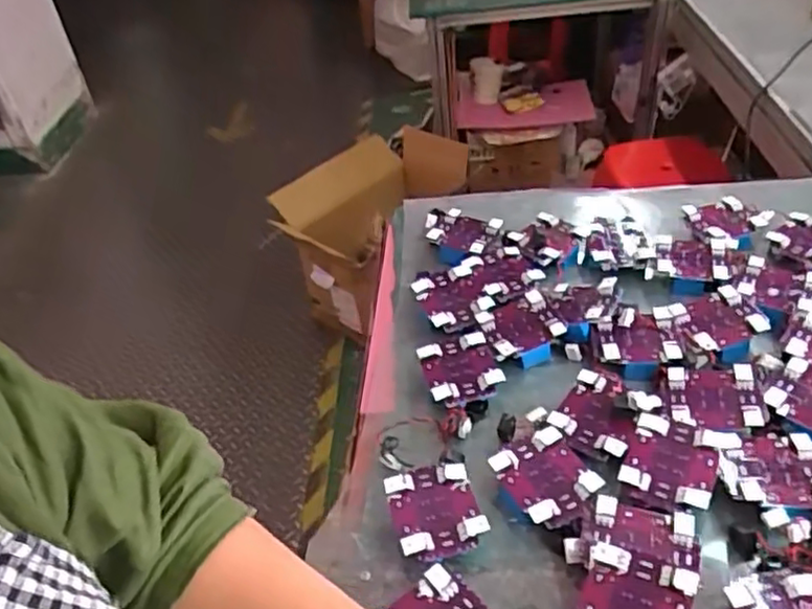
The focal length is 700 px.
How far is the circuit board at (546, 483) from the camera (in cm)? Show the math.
Edge pixels: (509, 443), (578, 518)
True size: about 10.2 cm
Apparent size = sqrt((578 - 509)^2 + (518 - 443)^2) = 102 px
Depth = focal length * true size / apparent size = 700 * 10.2 / 102 = 70.0 cm
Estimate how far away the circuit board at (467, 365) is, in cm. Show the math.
Edge pixels: (426, 383), (496, 360)
True size: about 8.6 cm
Apparent size = sqrt((496 - 426)^2 + (383 - 360)^2) = 74 px
Depth = focal length * true size / apparent size = 700 * 8.6 / 74 = 81.4 cm
